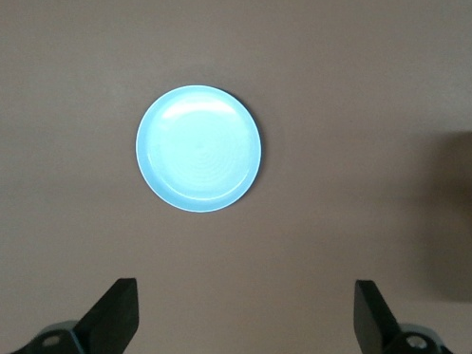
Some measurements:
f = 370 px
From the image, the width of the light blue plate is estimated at 18.4 cm.
